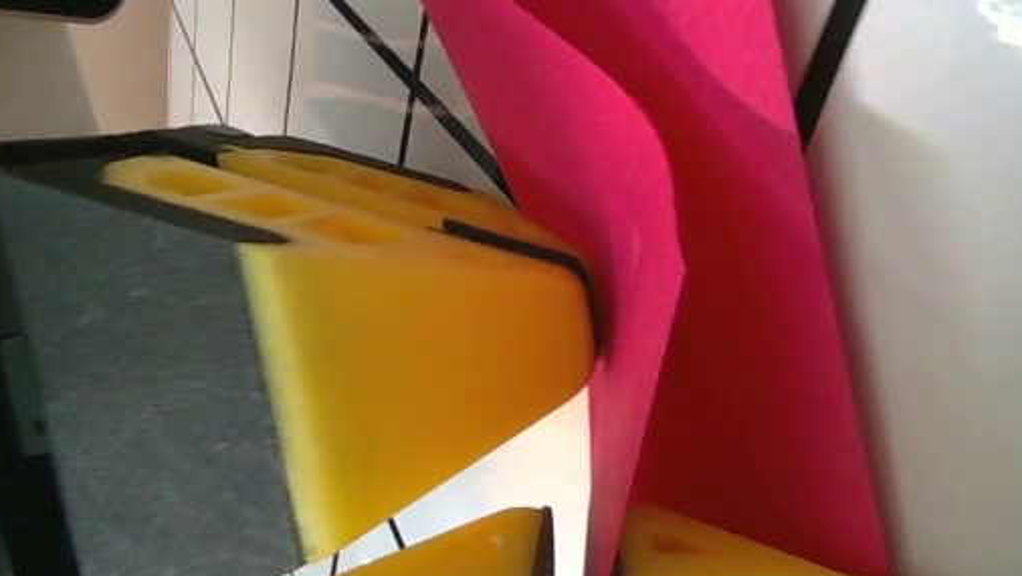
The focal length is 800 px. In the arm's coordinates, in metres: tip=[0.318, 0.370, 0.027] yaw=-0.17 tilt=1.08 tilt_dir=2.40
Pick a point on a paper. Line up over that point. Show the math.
Paper: at (598, 11)
Going straight down, the gripper lands at: (680, 521)
Gap right in the image: about -0.006 m
Gap up in the image: about 0.066 m
Image right, in the arm's axes = (cos(yaw), sin(yaw)) = (cos(-0.17), sin(-0.17)) = (0.986, -0.169)
Image up, in the arm's axes = (-sin(yaw), cos(yaw)) = (0.169, 0.986)
Move = gap right * image right + gap up * image up = -0.006 * (0.986, -0.169) + 0.066 * (0.169, 0.986) = (0.005, 0.066) m
Target = tip + move = (0.318, 0.370) + (0.005, 0.066) = (0.323, 0.436) m
Distance to move = sqrt(0.005^2 + 0.066^2) = 0.066 m
Lined up before the move (within 0.02 m)? 0.066 >= 0.02, so no
